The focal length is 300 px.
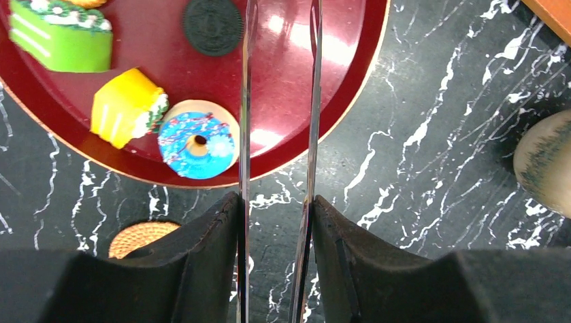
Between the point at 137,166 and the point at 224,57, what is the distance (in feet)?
0.409

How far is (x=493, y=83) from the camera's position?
0.282m

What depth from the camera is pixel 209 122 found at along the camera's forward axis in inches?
9.09

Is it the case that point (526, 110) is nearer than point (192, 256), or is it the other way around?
point (192, 256)

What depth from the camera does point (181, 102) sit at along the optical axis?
242 millimetres

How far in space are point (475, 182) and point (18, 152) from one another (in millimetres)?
460

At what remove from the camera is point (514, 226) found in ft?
1.175

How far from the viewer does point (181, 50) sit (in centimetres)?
23.9

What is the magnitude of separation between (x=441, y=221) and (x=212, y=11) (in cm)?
32.2

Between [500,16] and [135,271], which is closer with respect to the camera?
[135,271]

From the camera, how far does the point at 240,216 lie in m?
0.140

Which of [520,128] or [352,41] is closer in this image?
[352,41]

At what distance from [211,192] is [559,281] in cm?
28.6

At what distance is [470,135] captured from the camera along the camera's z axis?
0.990ft

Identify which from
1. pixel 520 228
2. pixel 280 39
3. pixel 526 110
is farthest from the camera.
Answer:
pixel 520 228

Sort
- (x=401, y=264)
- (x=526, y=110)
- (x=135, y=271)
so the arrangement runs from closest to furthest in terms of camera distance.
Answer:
(x=135, y=271)
(x=401, y=264)
(x=526, y=110)

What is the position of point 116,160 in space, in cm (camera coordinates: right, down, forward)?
(-14.9, -0.1, 25.5)

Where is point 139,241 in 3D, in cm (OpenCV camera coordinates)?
(-15.5, 8.4, 30.5)

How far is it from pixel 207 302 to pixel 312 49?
213mm

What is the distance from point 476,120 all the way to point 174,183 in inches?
11.75

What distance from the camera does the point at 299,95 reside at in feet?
0.863

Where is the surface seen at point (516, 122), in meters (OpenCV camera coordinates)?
(0.235, -0.039, 0.301)

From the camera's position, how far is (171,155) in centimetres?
23.9
